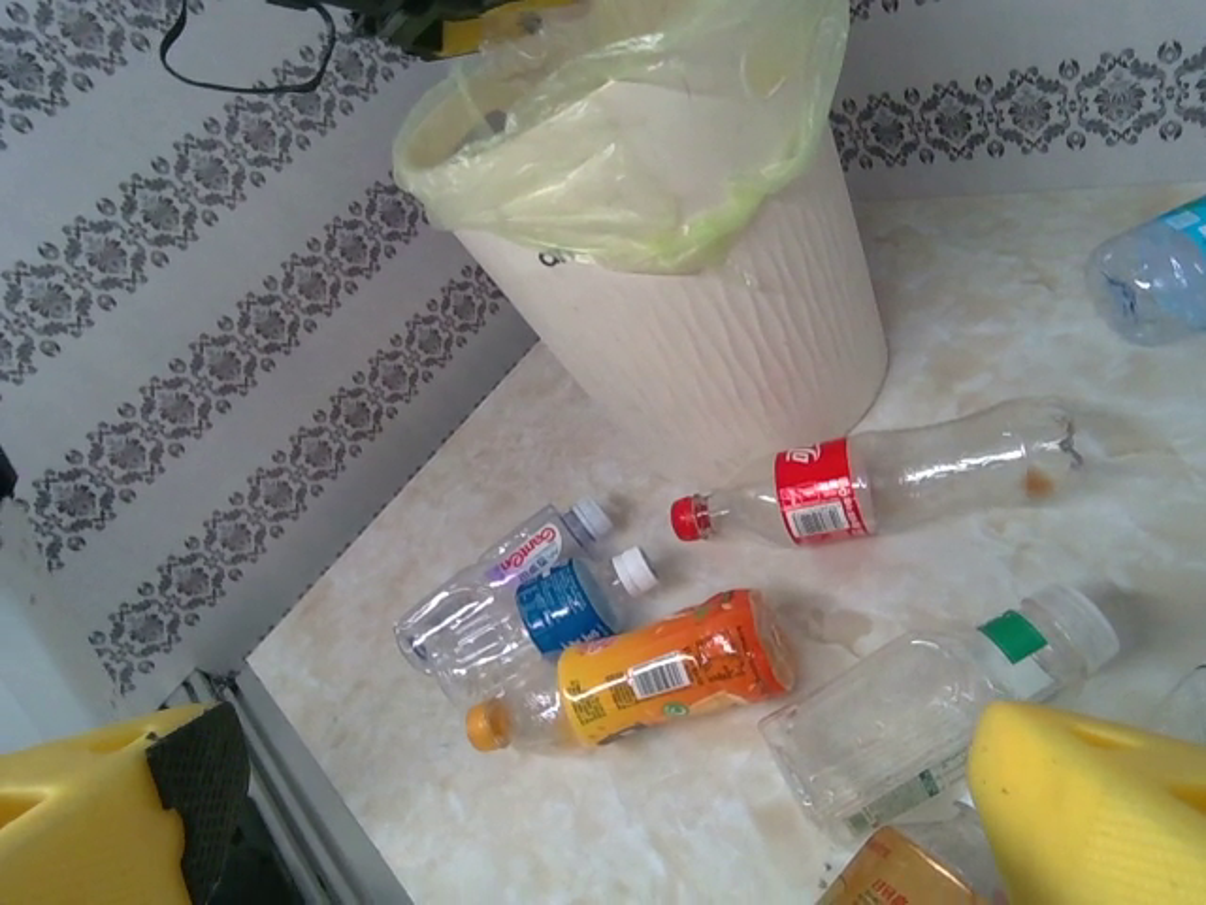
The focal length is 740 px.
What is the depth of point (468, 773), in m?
0.500
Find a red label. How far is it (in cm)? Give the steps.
Position in the image: (818, 504)
Opposite edges: (807, 447), (828, 539)
Apparent span = √((828 - 807)² + (539 - 447)²) = 94 px
Real span ≈ 5.7 cm
Depth = focal length · real span / apparent span = 740 · 5.7 / 94 = 44.9 cm
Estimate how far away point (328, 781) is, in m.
0.563
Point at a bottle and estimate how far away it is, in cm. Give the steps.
Position in the image: (1010, 453)
Opposite edges: (673, 525), (1073, 440)
Apparent span = √((1073 - 673)² + (525 - 440)²) = 409 px
Real span ≈ 23.7 cm
Depth = focal length · real span / apparent span = 740 · 23.7 / 409 = 42.9 cm
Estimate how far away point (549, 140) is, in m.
0.358
